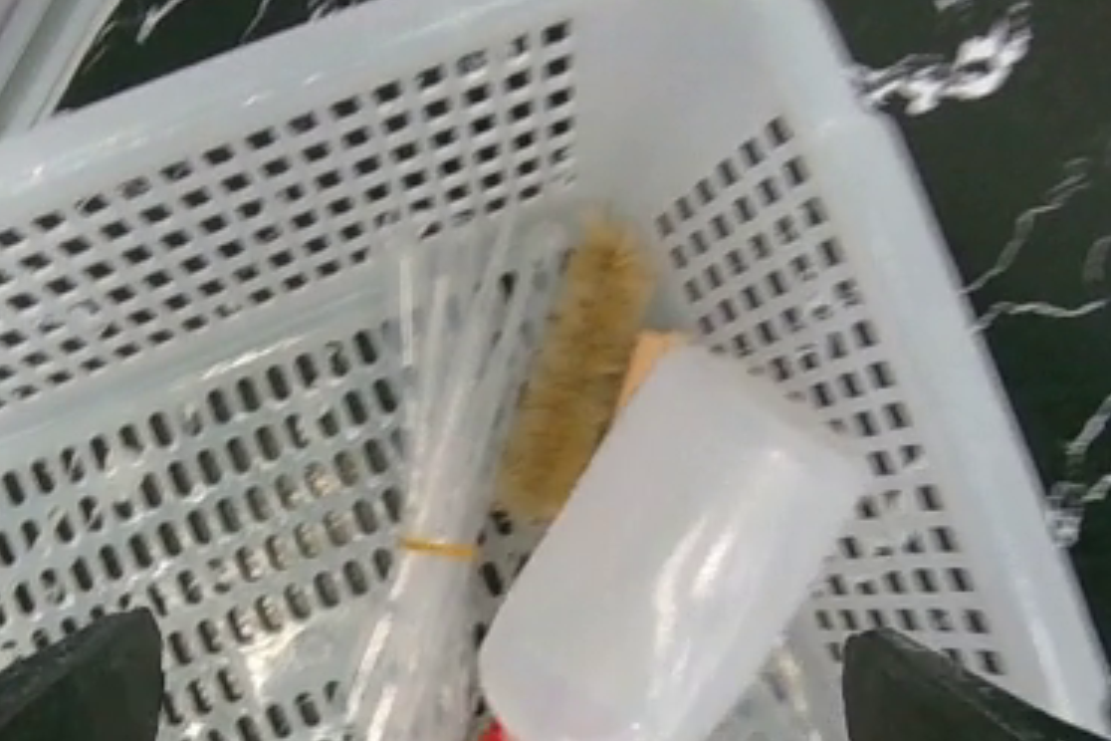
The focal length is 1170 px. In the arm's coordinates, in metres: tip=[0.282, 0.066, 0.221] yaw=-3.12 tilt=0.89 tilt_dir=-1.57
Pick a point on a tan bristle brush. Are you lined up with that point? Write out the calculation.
Tan bristle brush: pixel (568, 401)
Going straight down, the gripper lands at: (489, 574)
Offset right in the picture ≈ 0.023 m
Offset up in the picture ≈ 0.052 m
Picture right, in the arm's axes = (cos(yaw), sin(yaw)) = (cos(-3.12), sin(-3.12)) = (-1.000, -0.022)
Picture up, in the arm's axes = (-sin(yaw), cos(yaw)) = (0.022, -1.000)
Move = offset right · picture right + offset up · picture up = 0.023 · (-1.000, -0.022) + 0.052 · (0.022, -1.000) = (-0.022, -0.053) m
New position = tip + move = (0.282, 0.066) + (-0.022, -0.053) = (0.260, 0.013) m
Length of the move = √((-0.022)² + (-0.053)²) = 0.057 m
Lined up (within 0.02 m)? 0.057 ≥ 0.02, so no
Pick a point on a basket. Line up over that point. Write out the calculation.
Basket: pixel (73, 377)
Going straight down, the gripper lands at: (489, 574)
Offset right in the picture ≈ -0.122 m
Offset up in the picture ≈ 0.056 m
Picture right, in the arm's axes = (cos(yaw), sin(yaw)) = (cos(-3.12), sin(-3.12)) = (-1.000, -0.022)
Picture up, in the arm's axes = (-sin(yaw), cos(yaw)) = (0.022, -1.000)
Move = offset right · picture right + offset up · picture up = -0.122 · (-1.000, -0.022) + 0.056 · (0.022, -1.000) = (0.123, -0.053) m
New position = tip + move = (0.282, 0.066) + (0.123, -0.053) = (0.405, 0.013) m
Length of the move = √(0.123² + (-0.053)²) = 0.134 m
Lined up already (within 0.02 m)? 0.134 ≥ 0.02, so no
